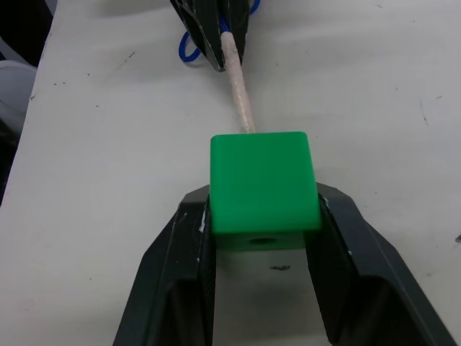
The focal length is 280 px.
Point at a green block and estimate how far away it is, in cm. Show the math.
Pixel: (264, 207)
Edges: (210, 193), (315, 189)
Span in pixels = √((315 - 210)² + (193 - 189)²) = 105 px
Physical span ≈ 2.7 cm
Depth = focal length × physical span / span in pixels = 280 × 2.7 / 105 = 7.2 cm
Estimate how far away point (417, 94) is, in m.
0.119
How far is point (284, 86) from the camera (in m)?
0.122
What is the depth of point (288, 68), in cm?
12.6
